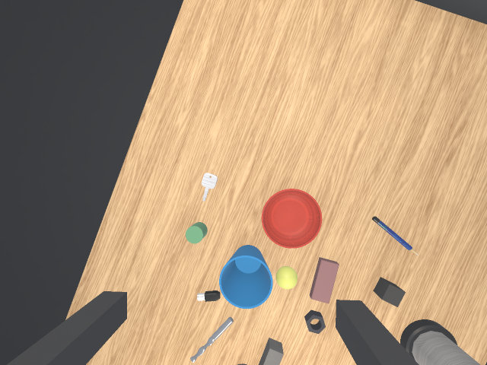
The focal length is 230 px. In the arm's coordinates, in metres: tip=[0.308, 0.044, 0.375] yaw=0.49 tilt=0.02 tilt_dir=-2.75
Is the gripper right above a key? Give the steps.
Key: pixel (208, 183)
Where the gripper would land: (249, 213)
Offset right in the picture ≈ -0.080 m
Offset up in the picture ≈ 0.055 m
Picture right, in the arm's axes = (cos(yaw), sin(yaw)) = (cos(0.49), sin(0.49)) = (0.882, 0.471)
Picture up, in the arm's axes = (-sin(yaw), cos(yaw)) = (-0.471, 0.882)
Move = offset right × picture right + offset up × picture up = -0.080 × (0.882, 0.471) + 0.055 × (-0.471, 0.882) = (-0.096, 0.011) m
New position = tip + move = (0.308, 0.044) + (-0.096, 0.011) = (0.212, 0.055) m
Length of the move = √((-0.096)² + 0.011²) = 0.097 m
Lined up (within 0.02 m)? 0.097 ≥ 0.02, so no
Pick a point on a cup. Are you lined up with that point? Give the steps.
Cup: pixel (246, 278)
Where the gripper would land: (249, 213)
Offset right in the picture ≈ -0.003 m
Offset up in the picture ≈ -0.118 m
Picture right, in the arm's axes = (cos(yaw), sin(yaw)) = (cos(0.49), sin(0.49)) = (0.882, 0.471)
Picture up, in the arm's axes = (-sin(yaw), cos(yaw)) = (-0.471, 0.882)
Move = offset right × picture right + offset up × picture up = -0.003 × (0.882, 0.471) + (-0.118) × (-0.471, 0.882) = (0.053, -0.105) m
New position = tip + move = (0.308, 0.044) + (0.053, -0.105) = (0.361, -0.061) m
Length of the move = √(0.053² + (-0.105)²) = 0.118 m
Lined up (within 0.02 m)? 0.118 ≥ 0.02, so no
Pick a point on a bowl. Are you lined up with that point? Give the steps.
Bowl: pixel (291, 218)
Where the gripper would land: (249, 213)
Offset right in the picture ≈ 0.081 m
Offset up in the picture ≈ -0.007 m
Picture right, in the arm's axes = (cos(yaw), sin(yaw)) = (cos(0.49), sin(0.49)) = (0.882, 0.471)
Picture up, in the arm's axes = (-sin(yaw), cos(yaw)) = (-0.471, 0.882)
Move = offset right × picture right + offset up × picture up = 0.081 × (0.882, 0.471) + (-0.007) × (-0.471, 0.882) = (0.075, 0.032) m
New position = tip + move = (0.308, 0.044) + (0.075, 0.032) = (0.383, 0.076) m
Length of the move = √(0.075² + 0.032²) = 0.082 m
Lined up (within 0.02 m)? 0.082 ≥ 0.02, so no
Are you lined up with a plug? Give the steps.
Plug: pixel (209, 296)
Where the gripper would land: (249, 213)
Offset right in the picture ≈ -0.073 m
Offset up in the picture ≈ -0.160 m
Picture right, in the arm's axes = (cos(yaw), sin(yaw)) = (cos(0.49), sin(0.49)) = (0.882, 0.471)
Picture up, in the arm's axes = (-sin(yaw), cos(yaw)) = (-0.471, 0.882)
Move = offset right × picture right + offset up × picture up = -0.073 × (0.882, 0.471) + (-0.160) × (-0.471, 0.882) = (0.011, -0.176) m
New position = tip + move = (0.308, 0.044) + (0.011, -0.176) = (0.319, -0.132) m
Length of the move = √(0.011² + (-0.176)²) = 0.176 m
Lined up (within 0.02 m)? 0.176 ≥ 0.02, so no
